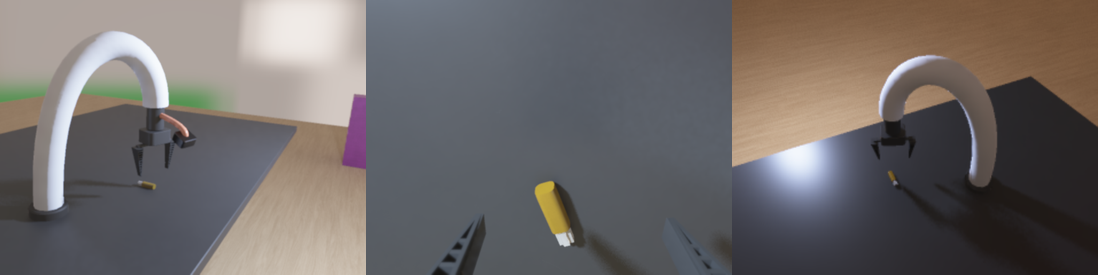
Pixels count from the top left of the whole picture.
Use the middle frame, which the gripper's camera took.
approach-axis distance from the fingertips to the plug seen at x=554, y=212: 0.048 m
